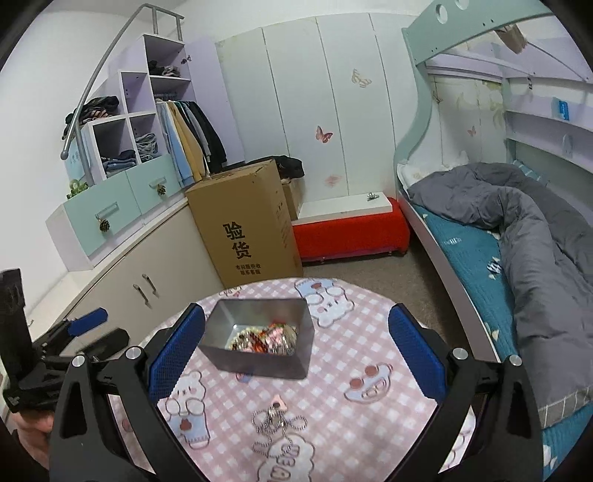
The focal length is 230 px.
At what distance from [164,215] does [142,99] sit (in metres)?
0.773

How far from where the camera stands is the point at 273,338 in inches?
12.73

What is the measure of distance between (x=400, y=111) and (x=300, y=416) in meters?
1.752

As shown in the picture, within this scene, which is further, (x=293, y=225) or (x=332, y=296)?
(x=293, y=225)

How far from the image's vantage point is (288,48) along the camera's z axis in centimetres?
119.7

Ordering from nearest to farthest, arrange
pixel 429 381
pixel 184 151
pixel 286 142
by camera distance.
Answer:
pixel 429 381 < pixel 184 151 < pixel 286 142

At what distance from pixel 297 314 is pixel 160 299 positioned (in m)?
0.837

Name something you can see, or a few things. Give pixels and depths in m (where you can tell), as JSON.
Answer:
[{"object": "tin", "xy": [259, 341], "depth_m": 0.321}, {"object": "chain", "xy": [278, 423]}]

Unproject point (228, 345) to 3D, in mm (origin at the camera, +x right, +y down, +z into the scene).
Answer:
(-108, 166, 328)

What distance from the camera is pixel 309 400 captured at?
0.232 metres

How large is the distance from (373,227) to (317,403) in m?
1.324

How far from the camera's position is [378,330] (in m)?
0.300

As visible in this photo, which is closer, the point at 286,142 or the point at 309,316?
the point at 309,316

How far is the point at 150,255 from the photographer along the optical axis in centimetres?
86.0

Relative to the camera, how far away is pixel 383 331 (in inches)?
11.65

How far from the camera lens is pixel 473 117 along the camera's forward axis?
1.176 metres

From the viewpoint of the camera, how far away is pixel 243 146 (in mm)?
1616

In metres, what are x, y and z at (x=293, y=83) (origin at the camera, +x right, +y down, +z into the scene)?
(-0.016, -1.113, 1.343)
